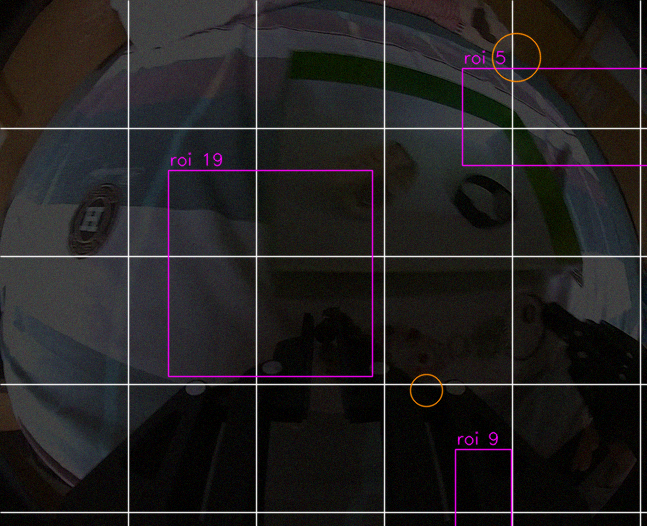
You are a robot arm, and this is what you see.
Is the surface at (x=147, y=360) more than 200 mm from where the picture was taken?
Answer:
no
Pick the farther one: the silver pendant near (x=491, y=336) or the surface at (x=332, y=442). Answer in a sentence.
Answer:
I'd go with the silver pendant near (x=491, y=336).
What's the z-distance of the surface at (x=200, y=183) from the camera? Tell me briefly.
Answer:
Roughly 166 mm.
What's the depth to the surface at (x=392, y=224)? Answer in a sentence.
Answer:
I'd estimate 177 mm.
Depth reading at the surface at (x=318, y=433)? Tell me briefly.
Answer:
Roughly 126 mm.
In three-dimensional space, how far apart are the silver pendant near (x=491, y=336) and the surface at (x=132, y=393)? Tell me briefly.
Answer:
approx 272 mm
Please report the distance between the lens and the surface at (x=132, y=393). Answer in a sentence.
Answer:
The surface at (x=132, y=393) sits about 112 mm away.
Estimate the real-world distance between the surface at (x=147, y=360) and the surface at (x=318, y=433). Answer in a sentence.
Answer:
That's roughly 120 mm.
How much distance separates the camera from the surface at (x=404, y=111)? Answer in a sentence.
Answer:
It's 223 mm away.
